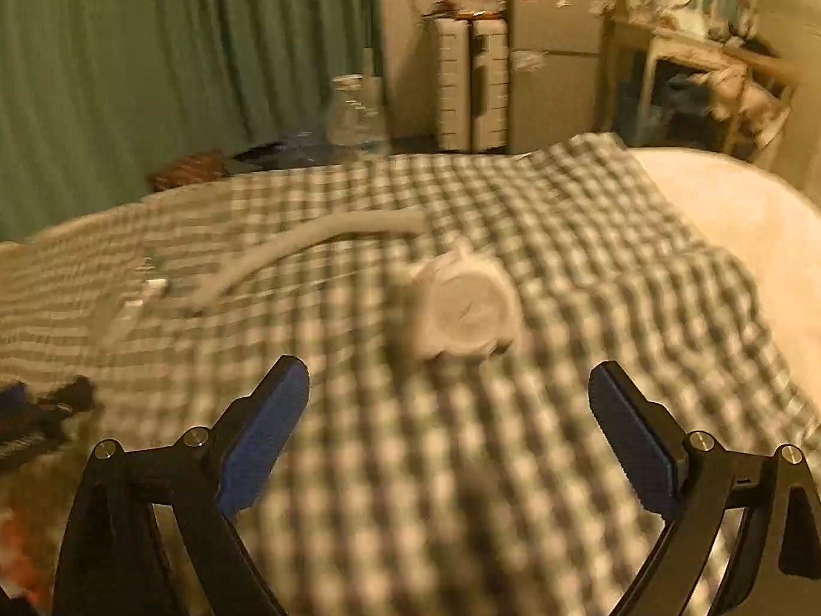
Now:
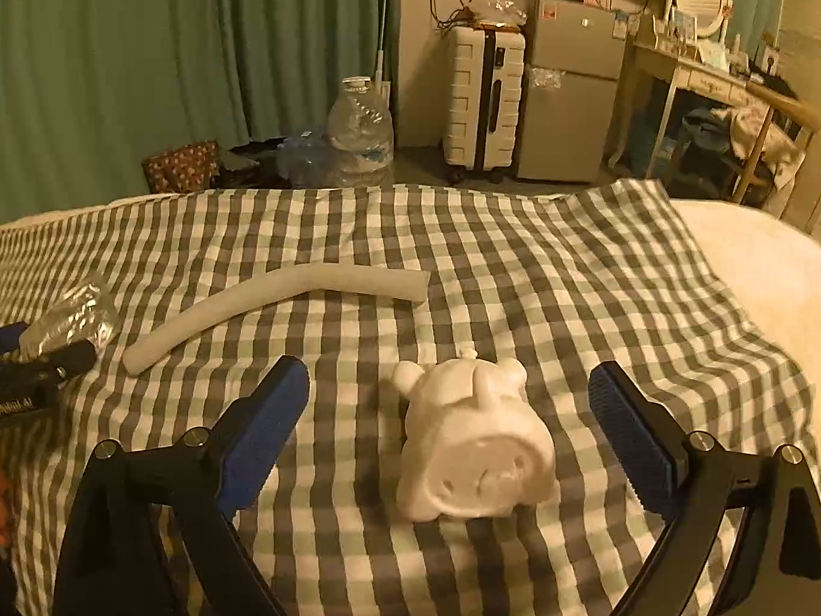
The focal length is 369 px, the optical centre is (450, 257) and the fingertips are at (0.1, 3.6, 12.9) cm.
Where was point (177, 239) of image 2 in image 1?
[219, 213]
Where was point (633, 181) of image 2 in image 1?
[591, 135]
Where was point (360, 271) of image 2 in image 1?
[374, 215]
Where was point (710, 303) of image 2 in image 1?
[658, 222]
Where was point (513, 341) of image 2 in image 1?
[495, 250]
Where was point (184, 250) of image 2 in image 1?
[227, 220]
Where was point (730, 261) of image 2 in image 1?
[685, 192]
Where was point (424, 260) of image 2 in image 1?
[423, 205]
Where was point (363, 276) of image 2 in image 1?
[377, 217]
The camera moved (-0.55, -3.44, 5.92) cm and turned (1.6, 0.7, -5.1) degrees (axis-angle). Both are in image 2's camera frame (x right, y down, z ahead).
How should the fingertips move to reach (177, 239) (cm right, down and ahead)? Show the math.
Same point in image 1: (219, 213)
Lens distortion: too large to triangulate
Estimated depth ≈ 20.4 cm
Right of the camera ≈ -19.0 cm
Down from the camera ≈ -1.2 cm
Offset = (right, down, depth) - fingertips = (-19.0, -1.2, 20.4) - (0.1, 3.6, 12.9) = (-19.1, -4.8, 7.5) cm
Would closing now pinch that exact spot? no
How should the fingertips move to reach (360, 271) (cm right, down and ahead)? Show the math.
Same point in image 1: (374, 215)
Lens distortion: small
With the camera's turn undone = (374, 215) rotated by (-1.6, -0.7, 5.1) degrees = (373, 219)
Shift in y = 219 - 271 = -52 px
Pixels from centre = 219 - 257 = -38 px
Depth = (focal length * move down - pixels from centre * move ahead) / shift = (369 * (-3.44) - (-38) * 5.92) / (-52) = (-1269.36 - (-224.96)) / (-52) = -1044.4 / (-52) = 20.1 cm
Right of the camera = (x - centre x) * depth / focal length = (360 - 450) * 20.1 / 369 = -4.9 cm
Down from the camera = (y - centre y) * depth / focal length = (271 - 257) * 20.1 / 369 = 0.8 cm
Offset = (right, down, depth) - fingertips = (-4.9, 0.8, 20.1) - (0.1, 3.6, 12.9) = (-5.0, -2.8, 7.2) cm
Would closing now pinch that exact spot? no
